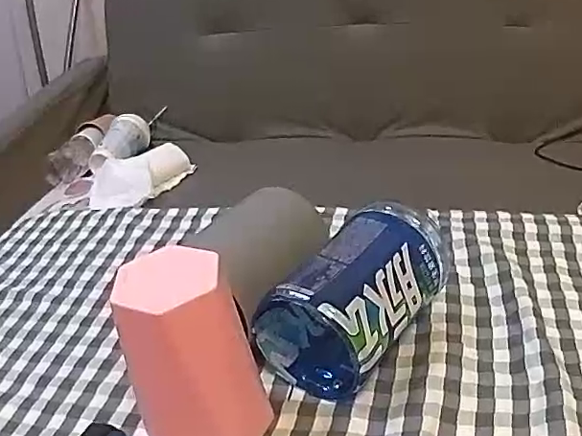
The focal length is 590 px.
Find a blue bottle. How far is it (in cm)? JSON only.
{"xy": [322, 330], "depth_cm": 27.7}
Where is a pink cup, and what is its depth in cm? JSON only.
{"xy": [195, 378], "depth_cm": 23.8}
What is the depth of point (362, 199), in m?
0.94
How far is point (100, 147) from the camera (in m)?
1.02
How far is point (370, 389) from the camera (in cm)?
31.2
